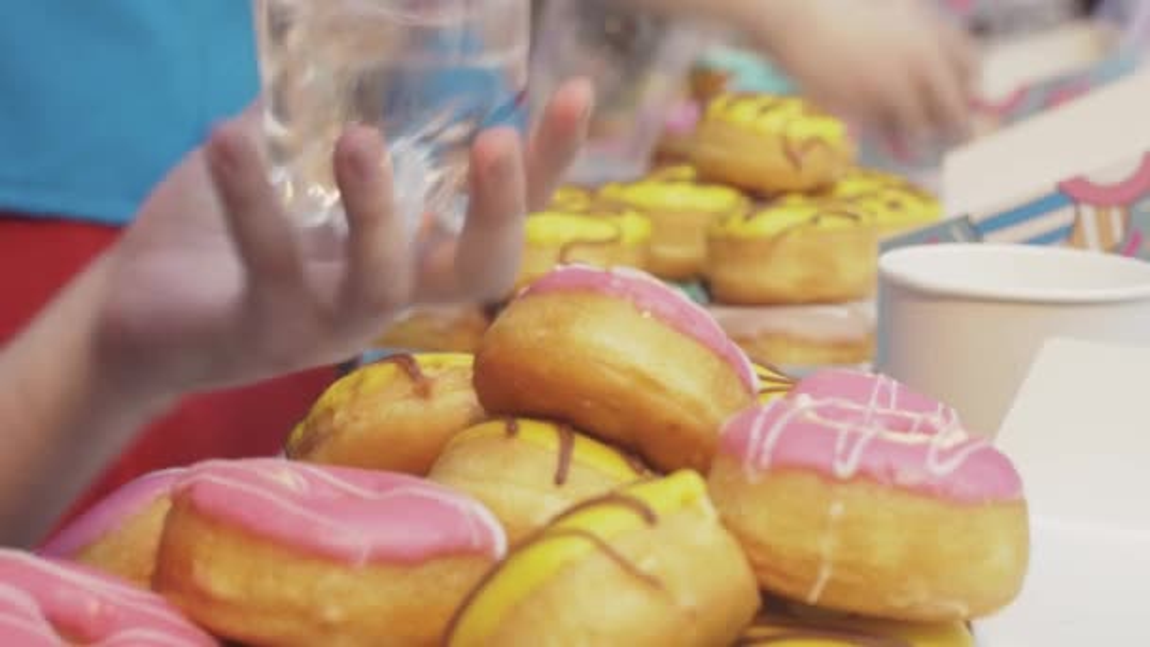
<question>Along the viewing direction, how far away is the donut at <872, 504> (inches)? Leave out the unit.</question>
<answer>21.8</answer>
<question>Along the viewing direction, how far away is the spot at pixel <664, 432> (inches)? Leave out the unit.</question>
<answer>23.8</answer>
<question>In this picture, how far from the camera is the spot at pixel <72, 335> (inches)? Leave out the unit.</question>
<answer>28.5</answer>
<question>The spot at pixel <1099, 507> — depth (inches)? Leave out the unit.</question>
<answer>26.4</answer>
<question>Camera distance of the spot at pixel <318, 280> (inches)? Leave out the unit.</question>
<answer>25.9</answer>
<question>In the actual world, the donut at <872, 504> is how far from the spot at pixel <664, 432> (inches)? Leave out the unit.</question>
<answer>2.9</answer>
